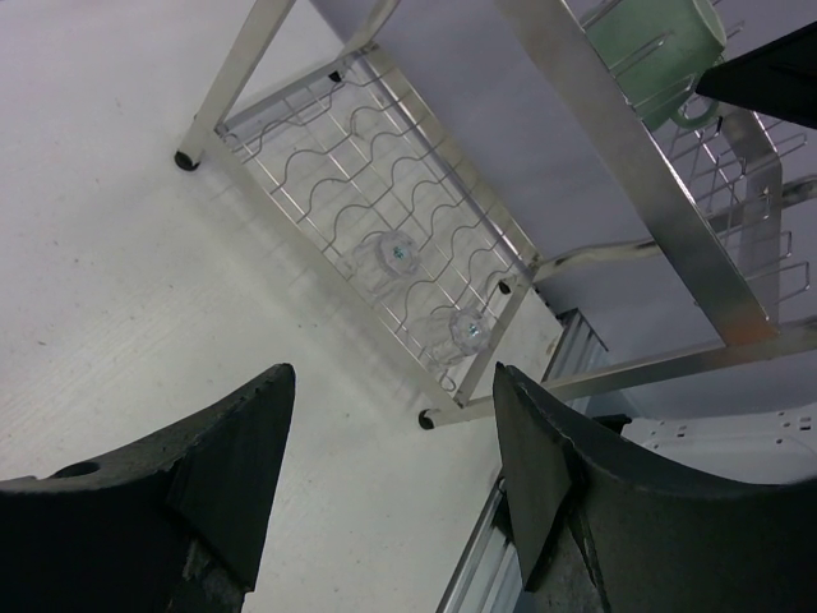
left or right of the jaws: the green mug Answer: Right.
find the forward offset of the green mug from the fingertips along the approach axis Answer: 0.238 meters.
